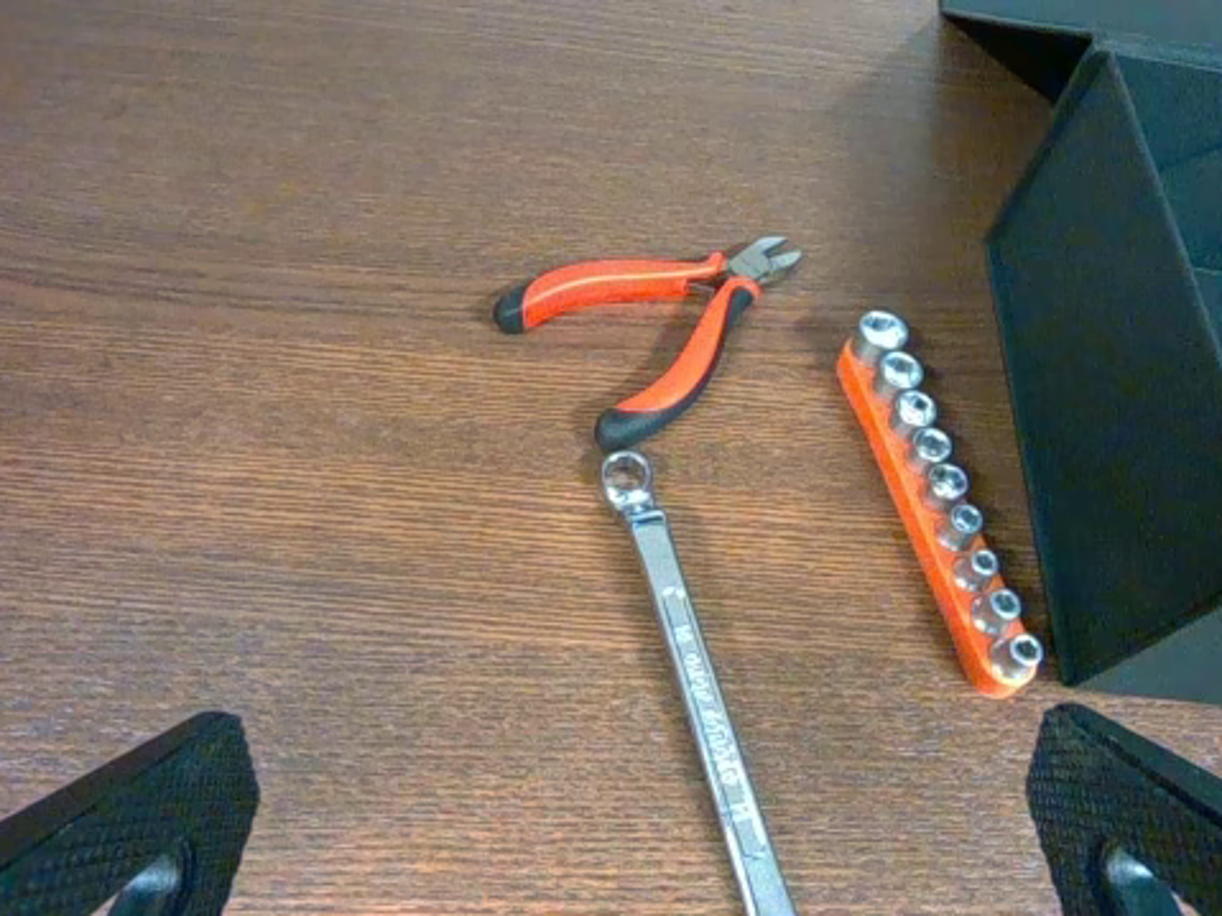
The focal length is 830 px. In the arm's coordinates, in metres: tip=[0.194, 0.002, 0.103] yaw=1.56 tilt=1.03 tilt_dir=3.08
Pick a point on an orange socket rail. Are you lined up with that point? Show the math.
Orange socket rail: pixel (919, 519)
Going straight down, the gripper lands at: (596, 875)
Offset right in the picture ~ 0.089 m
Offset up in the picture ~ 0.095 m
Picture right, in the arm's axes = (cos(yaw), sin(yaw)) = (cos(1.56), sin(1.56)) = (0.011, 1.000)
Picture up, in the arm's axes = (-sin(yaw), cos(yaw)) = (-1.000, 0.011)
Move = offset right * picture right + offset up * picture up = 0.089 * (0.011, 1.000) + 0.095 * (-1.000, 0.011) = (-0.094, 0.090) m
Goal = tip + move = (0.194, 0.002) + (-0.094, 0.090) = (0.100, 0.092) m
Distance to move = sqrt((-0.094)**2 + 0.090**2) = 0.130 m
Lined up (within 0.02 m)? 0.130 >= 0.02, so no
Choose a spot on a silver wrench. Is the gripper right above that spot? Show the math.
Silver wrench: pixel (626, 470)
Going straight down, the gripper lands at: (596, 875)
Offset right in the picture ~ 0.004 m
Offset up in the picture ~ 0.109 m
Picture right, in the arm's axes = (cos(yaw), sin(yaw)) = (cos(1.56), sin(1.56)) = (0.011, 1.000)
Picture up, in the arm's axes = (-sin(yaw), cos(yaw)) = (-1.000, 0.011)
Move = offset right * picture right + offset up * picture up = 0.004 * (0.011, 1.000) + 0.109 * (-1.000, 0.011) = (-0.109, 0.005) m
Goal = tip + move = (0.194, 0.002) + (-0.109, 0.005) = (0.085, 0.007) m
Distance to move = sqrt((-0.109)**2 + 0.005**2) = 0.109 m
Lined up (within 0.02 m)? 0.109 >= 0.02, so no
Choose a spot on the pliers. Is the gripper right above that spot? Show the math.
Pliers: pixel (585, 284)
Going straight down, the gripper lands at: (596, 875)
Offset right in the picture ~ -0.012 m
Offset up in the picture ~ 0.177 m
Picture right, in the arm's axes = (cos(yaw), sin(yaw)) = (cos(1.56), sin(1.56)) = (0.011, 1.000)
Picture up, in the arm's axes = (-sin(yaw), cos(yaw)) = (-1.000, 0.011)
Move = offset right * picture right + offset up * picture up = -0.012 * (0.011, 1.000) + 0.177 * (-1.000, 0.011) = (-0.177, -0.010) m
Goal = tip + move = (0.194, 0.002) + (-0.177, -0.010) = (0.017, -0.008) m
Distance to move = sqrt((-0.177)**2 + (-0.010)**2) = 0.177 m
Lined up (within 0.02 m)? 0.177 >= 0.02, so no
